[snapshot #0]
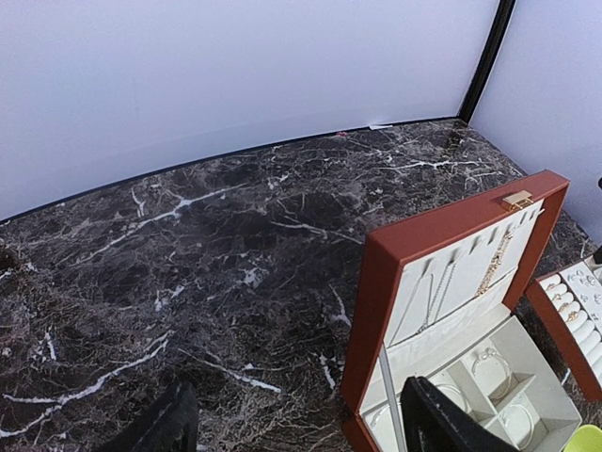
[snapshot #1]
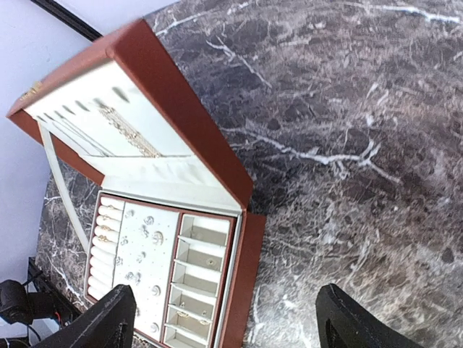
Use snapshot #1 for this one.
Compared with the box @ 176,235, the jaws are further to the right in the image.
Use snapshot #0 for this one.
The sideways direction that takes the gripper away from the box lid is left.
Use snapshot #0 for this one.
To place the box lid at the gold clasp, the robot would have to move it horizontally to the right in the image.
